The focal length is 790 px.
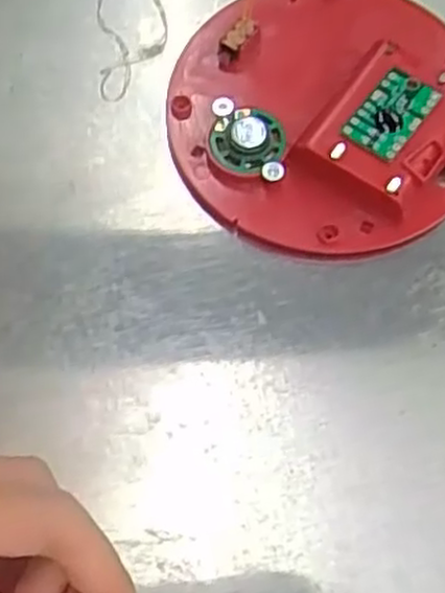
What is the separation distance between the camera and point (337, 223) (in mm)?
292

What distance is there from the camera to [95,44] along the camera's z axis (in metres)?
0.330

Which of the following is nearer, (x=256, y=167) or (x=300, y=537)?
(x=300, y=537)

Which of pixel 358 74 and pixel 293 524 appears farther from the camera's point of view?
pixel 358 74

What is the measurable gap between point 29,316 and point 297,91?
14.2 cm

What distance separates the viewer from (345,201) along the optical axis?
0.289m

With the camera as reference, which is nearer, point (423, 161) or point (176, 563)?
point (176, 563)

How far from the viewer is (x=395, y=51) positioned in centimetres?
30.4

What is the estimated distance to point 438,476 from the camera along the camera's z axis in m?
0.277

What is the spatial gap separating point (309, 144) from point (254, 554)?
145 millimetres

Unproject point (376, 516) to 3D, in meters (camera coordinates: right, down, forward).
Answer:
(0.051, 0.072, 0.267)

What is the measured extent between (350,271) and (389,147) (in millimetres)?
50

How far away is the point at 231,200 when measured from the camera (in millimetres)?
300

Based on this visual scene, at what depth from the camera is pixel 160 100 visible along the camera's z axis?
32.0cm

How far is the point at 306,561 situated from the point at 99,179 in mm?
159

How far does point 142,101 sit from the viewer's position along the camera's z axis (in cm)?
32.1

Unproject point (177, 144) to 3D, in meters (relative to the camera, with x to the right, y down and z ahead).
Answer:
(-0.018, -0.060, 0.308)

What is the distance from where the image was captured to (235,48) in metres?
0.317

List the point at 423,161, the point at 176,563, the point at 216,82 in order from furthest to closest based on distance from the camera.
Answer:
the point at 216,82 → the point at 423,161 → the point at 176,563

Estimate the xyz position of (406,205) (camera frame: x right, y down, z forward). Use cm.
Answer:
(6.6, -3.3, 28.8)

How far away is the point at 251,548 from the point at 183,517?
0.079 ft

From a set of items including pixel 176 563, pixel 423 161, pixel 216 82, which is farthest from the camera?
pixel 216 82
